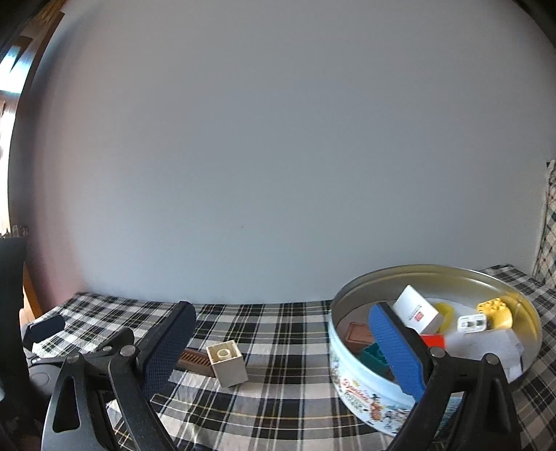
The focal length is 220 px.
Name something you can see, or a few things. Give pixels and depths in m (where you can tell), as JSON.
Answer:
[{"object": "white box", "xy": [417, 312], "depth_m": 0.218}, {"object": "white toy block", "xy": [227, 362], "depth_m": 0.180}, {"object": "round printed tin", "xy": [363, 385], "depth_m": 0.125}, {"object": "yellow brick", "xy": [495, 312]}]

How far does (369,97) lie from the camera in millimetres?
303

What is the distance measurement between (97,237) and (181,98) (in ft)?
1.18

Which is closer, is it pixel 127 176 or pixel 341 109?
pixel 341 109

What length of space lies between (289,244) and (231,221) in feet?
0.33

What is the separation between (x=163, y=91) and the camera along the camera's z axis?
329 millimetres

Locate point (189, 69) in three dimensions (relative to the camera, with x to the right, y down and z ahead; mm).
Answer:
(-163, -292, 315)

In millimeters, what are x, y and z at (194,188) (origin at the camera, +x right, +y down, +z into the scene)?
(-142, -64, 359)

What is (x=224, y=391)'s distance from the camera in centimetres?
18.1

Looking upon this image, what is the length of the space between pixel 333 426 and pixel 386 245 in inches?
11.49

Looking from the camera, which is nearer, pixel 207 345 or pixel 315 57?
pixel 207 345

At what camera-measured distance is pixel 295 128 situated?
0.33 metres

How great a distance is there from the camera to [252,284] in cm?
37.4

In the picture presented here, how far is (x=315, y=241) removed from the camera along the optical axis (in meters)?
0.35

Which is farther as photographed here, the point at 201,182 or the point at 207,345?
the point at 201,182

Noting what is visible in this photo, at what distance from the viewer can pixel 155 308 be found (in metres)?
0.36

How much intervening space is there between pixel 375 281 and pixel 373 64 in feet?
1.19

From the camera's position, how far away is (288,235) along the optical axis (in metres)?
0.36
